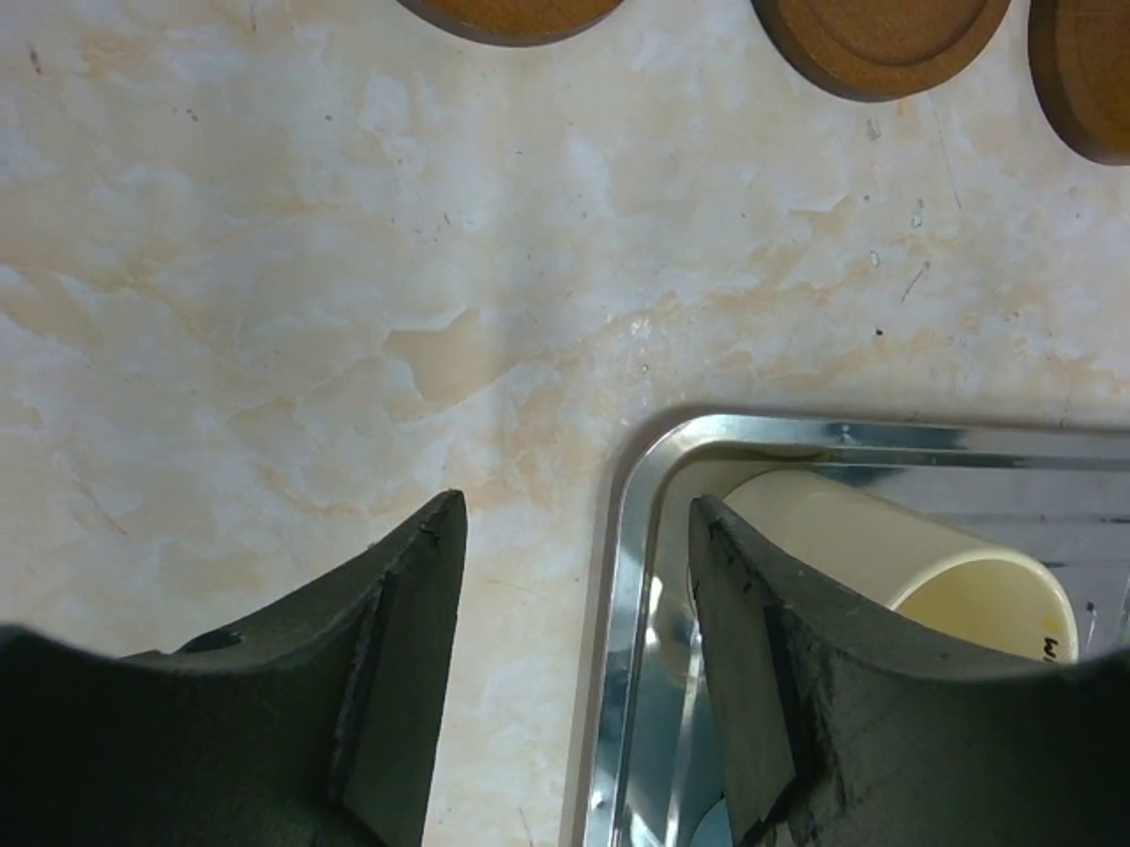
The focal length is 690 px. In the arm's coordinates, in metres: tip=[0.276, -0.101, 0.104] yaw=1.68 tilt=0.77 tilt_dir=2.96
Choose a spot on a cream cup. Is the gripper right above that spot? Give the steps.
Cream cup: pixel (901, 556)
Where the gripper would land: (508, 445)
Error right in the picture: about 0.094 m
Error up in the picture: about -0.022 m
Picture right, in the arm's axes = (cos(yaw), sin(yaw)) = (cos(1.68), sin(1.68)) = (-0.109, 0.994)
Picture up, in the arm's axes = (-sin(yaw), cos(yaw)) = (-0.994, -0.109)
Move = error right * picture right + error up * picture up = 0.094 * (-0.109, 0.994) + (-0.022) * (-0.994, -0.109) = (0.012, 0.096) m
Goal = tip + move = (0.276, -0.101) + (0.012, 0.096) = (0.288, -0.005) m
Length of the move = sqrt(0.012^2 + 0.096^2) = 0.097 m
Lined up (within 0.02 m)? 0.097 >= 0.02, so no
